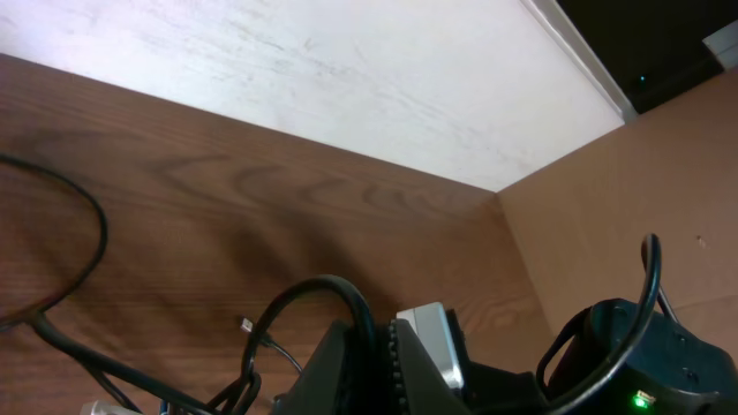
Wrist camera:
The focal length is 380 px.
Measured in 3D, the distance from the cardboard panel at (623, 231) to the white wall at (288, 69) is 81.0 cm.
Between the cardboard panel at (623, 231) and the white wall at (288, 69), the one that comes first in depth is the white wall.
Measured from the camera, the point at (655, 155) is 82.0 cm away.
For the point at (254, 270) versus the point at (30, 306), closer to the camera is the point at (30, 306).
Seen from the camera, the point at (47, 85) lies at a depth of 37.8 cm.
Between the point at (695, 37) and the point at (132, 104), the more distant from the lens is the point at (695, 37).
